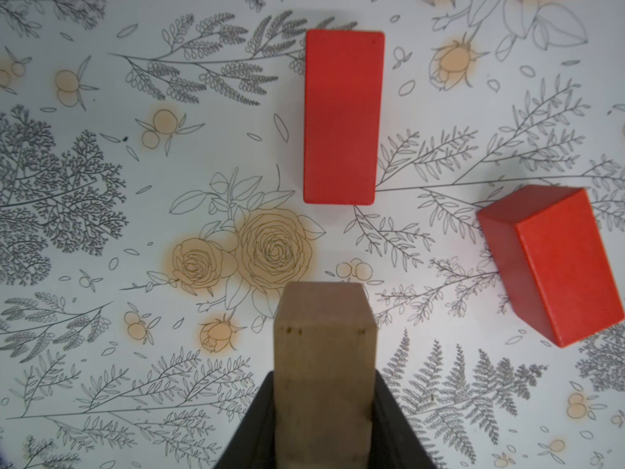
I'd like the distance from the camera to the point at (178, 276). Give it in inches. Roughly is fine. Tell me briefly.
Depth: 6 inches.

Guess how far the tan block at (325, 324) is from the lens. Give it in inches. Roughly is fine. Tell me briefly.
The camera is 3 inches from the tan block at (325, 324).

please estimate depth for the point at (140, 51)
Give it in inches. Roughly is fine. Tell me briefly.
Roughly 5 inches from the viewpoint.

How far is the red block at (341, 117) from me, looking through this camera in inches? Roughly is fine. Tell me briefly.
4 inches from the camera.

